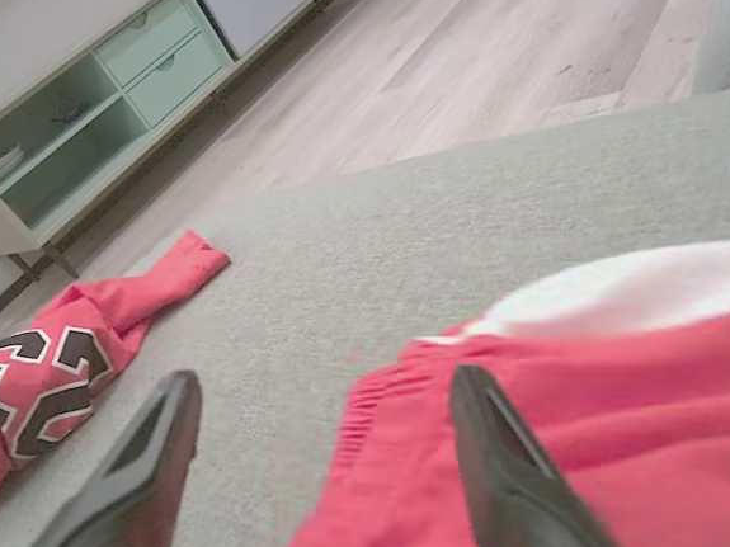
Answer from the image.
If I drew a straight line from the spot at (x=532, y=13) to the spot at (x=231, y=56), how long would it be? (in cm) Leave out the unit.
111.7
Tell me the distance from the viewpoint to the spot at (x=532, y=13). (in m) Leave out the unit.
1.657
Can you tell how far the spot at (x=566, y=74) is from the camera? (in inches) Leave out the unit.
50.9
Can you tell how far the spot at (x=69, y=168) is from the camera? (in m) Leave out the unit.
1.996
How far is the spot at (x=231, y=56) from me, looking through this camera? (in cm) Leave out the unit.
231.2
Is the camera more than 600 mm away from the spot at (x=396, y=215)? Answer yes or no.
No
